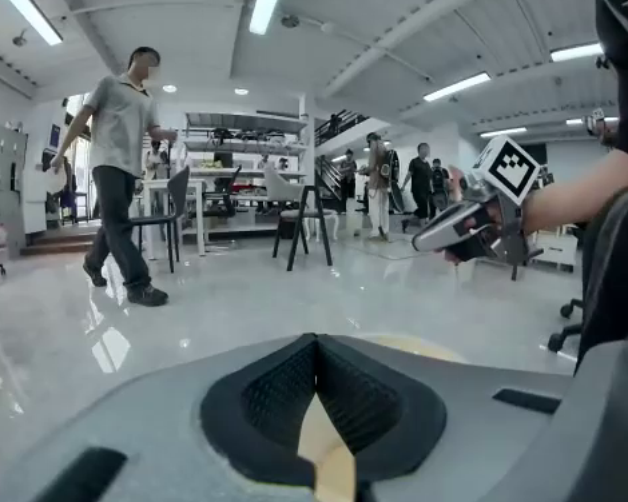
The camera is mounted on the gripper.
**What's the z-distance of the surface at (398, 242) from the camera? Roughly is fine. Spell it out.**
two hundred sixty-five centimetres

**What's the z-distance of the surface at (378, 60) from the camera? Roughly is fine. Spell it out.**
two hundred thirty-two centimetres

**What's the z-distance of the surface at (282, 127) from the camera? Roughly is fine. Spell it out.**
two hundred ninety-five centimetres

**What's the z-distance of the surface at (257, 294) from the camera? Roughly is fine. Spell it out.**
one hundred ten centimetres

**What's the z-distance of the surface at (361, 232) from the camera? Roughly is fine. Spell it out.**
three hundred fifty centimetres

**What's the z-distance of the surface at (491, 267) from the camera? Roughly is fine. Spell it out.**
one hundred forty-five centimetres

